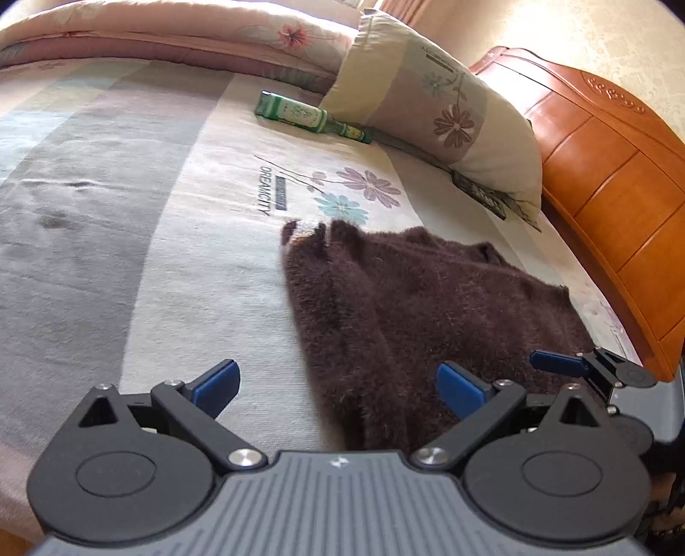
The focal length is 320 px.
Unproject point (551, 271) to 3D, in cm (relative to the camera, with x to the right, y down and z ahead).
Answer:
(46.5, -2.6, 60.0)

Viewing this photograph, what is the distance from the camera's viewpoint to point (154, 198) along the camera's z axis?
0.873 ft

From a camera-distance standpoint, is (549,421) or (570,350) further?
(570,350)

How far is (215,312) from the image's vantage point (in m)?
0.22

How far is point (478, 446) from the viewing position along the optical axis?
6.3cm

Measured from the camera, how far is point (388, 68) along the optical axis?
0.55 m

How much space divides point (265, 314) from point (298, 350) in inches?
1.52

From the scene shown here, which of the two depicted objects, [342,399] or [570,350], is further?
[570,350]

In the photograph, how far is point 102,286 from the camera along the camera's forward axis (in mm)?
186

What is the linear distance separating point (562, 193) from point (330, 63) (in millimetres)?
884

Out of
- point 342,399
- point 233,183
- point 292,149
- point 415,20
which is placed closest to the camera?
point 342,399

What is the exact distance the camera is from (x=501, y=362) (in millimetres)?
258

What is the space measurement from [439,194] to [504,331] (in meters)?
0.36

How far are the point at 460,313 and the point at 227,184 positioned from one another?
282 mm

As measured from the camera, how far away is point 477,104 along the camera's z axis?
0.61 meters

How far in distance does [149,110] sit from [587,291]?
1.01 meters

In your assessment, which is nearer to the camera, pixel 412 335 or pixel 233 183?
pixel 412 335

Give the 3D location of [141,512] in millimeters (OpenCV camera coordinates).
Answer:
(-36, 41, 36)

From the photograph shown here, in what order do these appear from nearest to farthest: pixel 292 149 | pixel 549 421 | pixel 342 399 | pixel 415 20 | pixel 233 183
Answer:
1. pixel 549 421
2. pixel 342 399
3. pixel 233 183
4. pixel 292 149
5. pixel 415 20

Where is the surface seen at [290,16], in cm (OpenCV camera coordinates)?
(-13.1, -65.6, 56.5)

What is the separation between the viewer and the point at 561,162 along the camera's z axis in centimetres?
91.4

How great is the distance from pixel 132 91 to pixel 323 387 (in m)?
0.56

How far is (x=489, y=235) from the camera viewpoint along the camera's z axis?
0.56 meters
